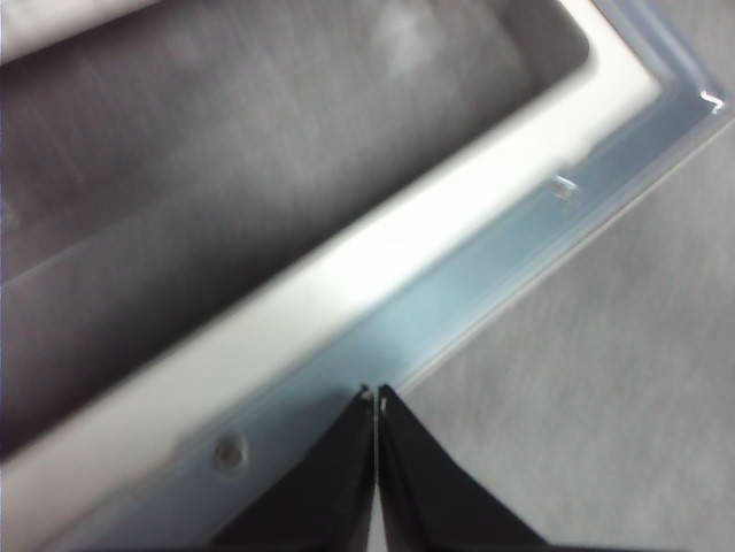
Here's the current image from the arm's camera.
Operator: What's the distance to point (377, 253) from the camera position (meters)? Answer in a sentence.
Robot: Relative to the camera, point (377, 253) sits at a depth of 0.146 m.
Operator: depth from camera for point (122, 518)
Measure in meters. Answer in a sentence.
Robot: Point (122, 518) sits 0.113 m from the camera.
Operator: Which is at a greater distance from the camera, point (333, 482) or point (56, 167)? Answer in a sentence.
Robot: Of point (333, 482) and point (56, 167), the one farther from the camera is point (56, 167).
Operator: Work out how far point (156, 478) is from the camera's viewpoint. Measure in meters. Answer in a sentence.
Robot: In camera coordinates, point (156, 478) has a depth of 0.117 m.
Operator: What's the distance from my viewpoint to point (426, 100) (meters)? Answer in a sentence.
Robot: Along the camera's viewing axis, point (426, 100) is 0.210 m out.
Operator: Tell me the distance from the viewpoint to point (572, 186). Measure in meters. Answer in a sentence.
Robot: The depth of point (572, 186) is 0.166 m.
